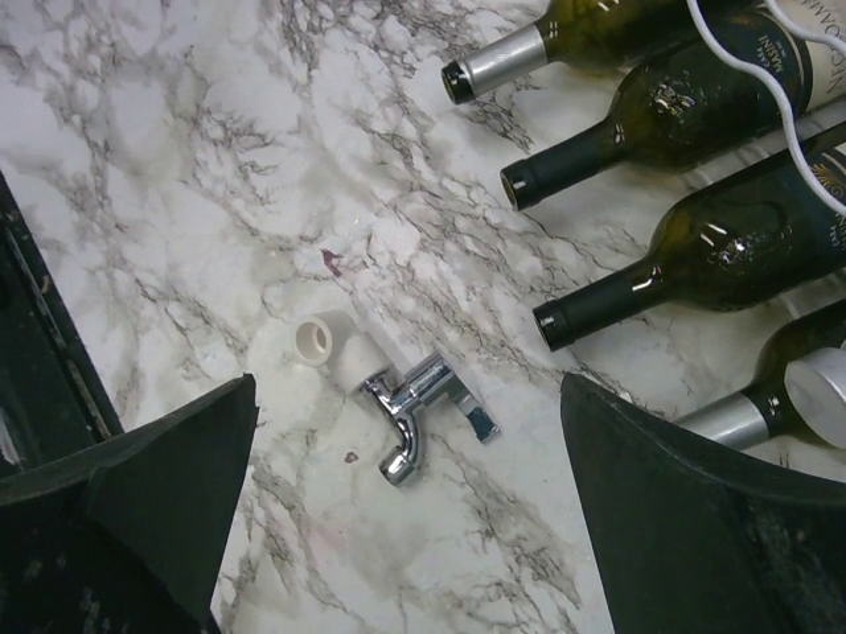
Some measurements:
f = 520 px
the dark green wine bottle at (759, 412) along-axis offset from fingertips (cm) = 5.2
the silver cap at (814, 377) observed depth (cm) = 17.0
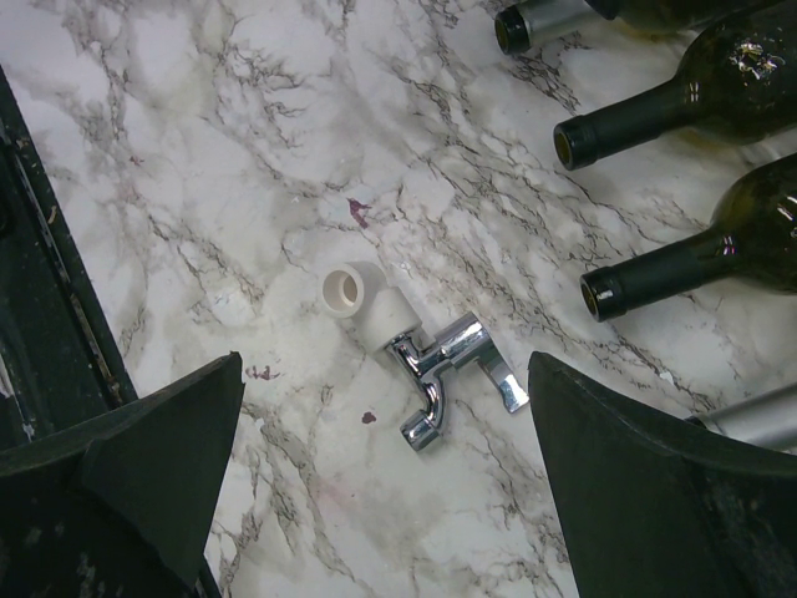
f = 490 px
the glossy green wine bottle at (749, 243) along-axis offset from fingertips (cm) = 10.3
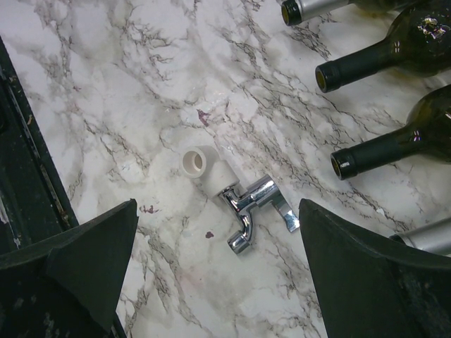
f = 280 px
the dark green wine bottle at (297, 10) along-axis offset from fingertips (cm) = 24.6
